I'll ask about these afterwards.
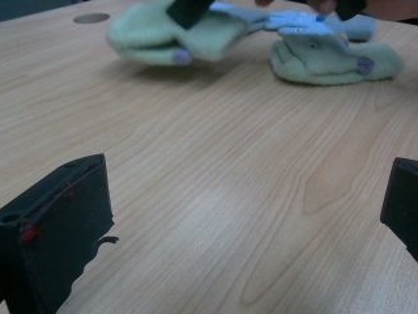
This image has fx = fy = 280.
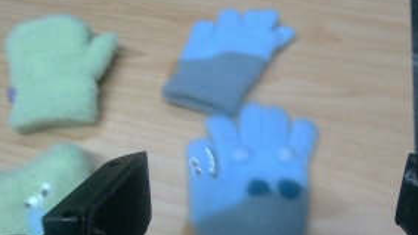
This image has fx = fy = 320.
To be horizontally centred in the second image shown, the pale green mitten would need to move right.
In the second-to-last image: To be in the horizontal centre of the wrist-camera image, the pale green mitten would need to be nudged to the left.
